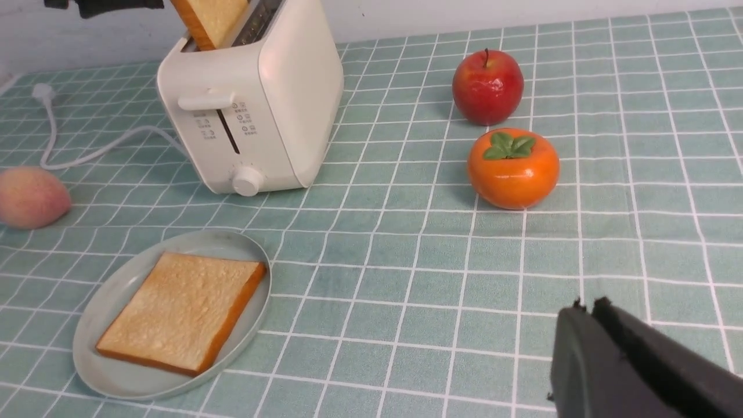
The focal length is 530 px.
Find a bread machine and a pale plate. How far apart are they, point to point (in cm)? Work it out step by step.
Bread machine: at (248, 93), depth ≈ 49.2 cm
Pale plate: at (125, 381), depth ≈ 44.8 cm
Gap in the image plane ≈ 27.1 cm
Depth gap = 49.2 - 44.8 = 4.4 cm
Total distance = √(gap in the image plane² + depth gap²) = √(27.1² + 4.4²) = 27.5 cm
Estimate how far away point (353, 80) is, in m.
0.765
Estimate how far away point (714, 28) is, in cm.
67.1
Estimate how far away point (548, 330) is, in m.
0.410
